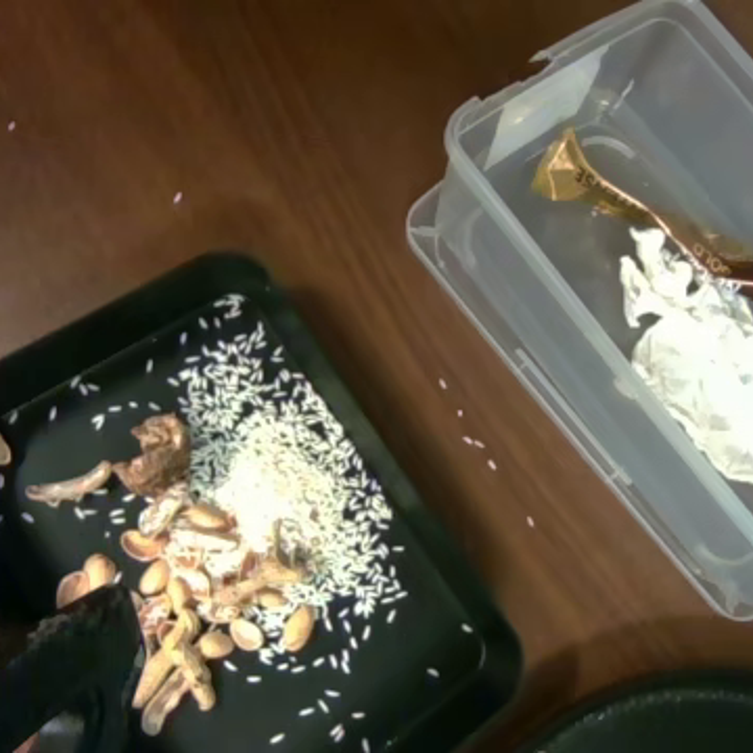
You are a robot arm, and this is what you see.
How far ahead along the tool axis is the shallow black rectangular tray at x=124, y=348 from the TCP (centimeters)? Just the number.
25.8
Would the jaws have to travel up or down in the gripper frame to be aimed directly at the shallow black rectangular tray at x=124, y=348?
down
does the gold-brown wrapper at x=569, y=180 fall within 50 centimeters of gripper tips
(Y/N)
Y
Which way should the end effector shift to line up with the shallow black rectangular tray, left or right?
left
